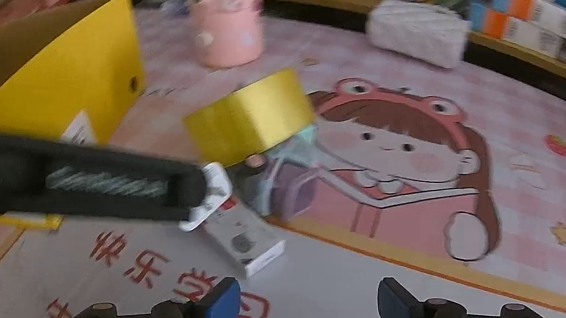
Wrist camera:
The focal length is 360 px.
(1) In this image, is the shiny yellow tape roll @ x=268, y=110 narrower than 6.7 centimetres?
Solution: yes
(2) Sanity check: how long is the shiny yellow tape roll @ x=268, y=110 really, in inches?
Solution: 3.2 inches
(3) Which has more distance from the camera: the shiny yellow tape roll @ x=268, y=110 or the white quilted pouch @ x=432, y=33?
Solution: the white quilted pouch
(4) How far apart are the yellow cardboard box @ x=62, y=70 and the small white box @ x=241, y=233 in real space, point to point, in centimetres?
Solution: 19.4 centimetres
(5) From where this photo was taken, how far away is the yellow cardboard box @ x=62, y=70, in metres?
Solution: 0.215 metres
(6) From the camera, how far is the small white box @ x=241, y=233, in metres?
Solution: 0.215 metres
